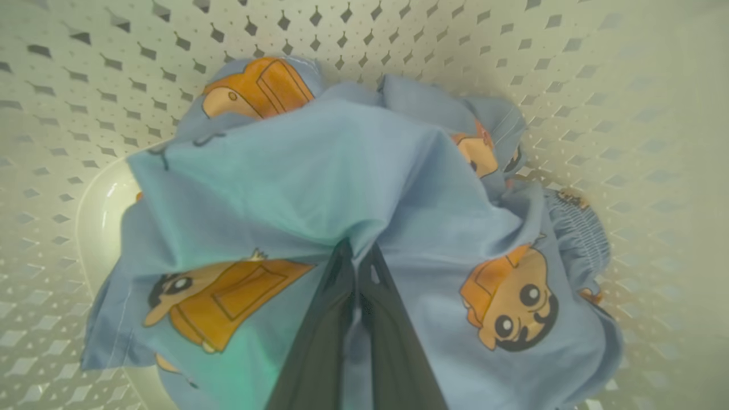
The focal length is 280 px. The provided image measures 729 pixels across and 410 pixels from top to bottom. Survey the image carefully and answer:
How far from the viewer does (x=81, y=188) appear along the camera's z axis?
11.7 centimetres

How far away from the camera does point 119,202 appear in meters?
0.136

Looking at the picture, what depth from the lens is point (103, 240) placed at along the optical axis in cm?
13.5

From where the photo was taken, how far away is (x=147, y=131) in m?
0.123
